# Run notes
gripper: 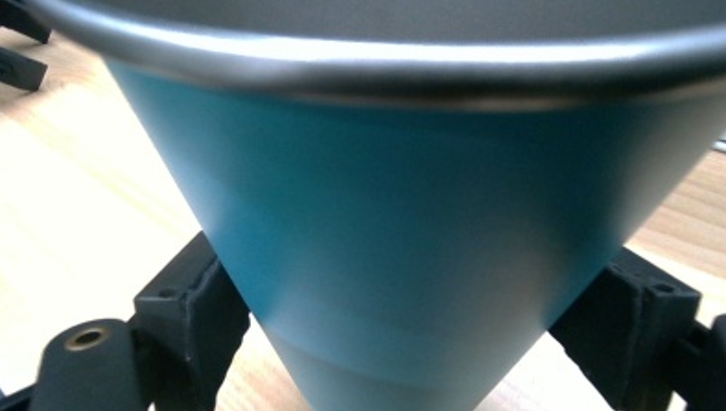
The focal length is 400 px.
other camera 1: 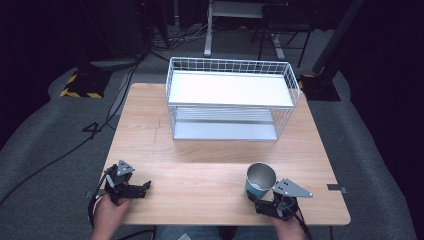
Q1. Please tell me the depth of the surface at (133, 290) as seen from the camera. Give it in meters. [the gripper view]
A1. The estimated depth of the surface at (133, 290) from the camera is 0.177m.

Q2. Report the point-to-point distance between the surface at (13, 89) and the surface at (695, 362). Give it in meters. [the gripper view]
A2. Between the surface at (13, 89) and the surface at (695, 362), the distance is 0.414m.

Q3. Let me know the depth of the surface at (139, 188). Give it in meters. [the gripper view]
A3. Seen from the camera, the surface at (139, 188) lies at a depth of 0.221m.

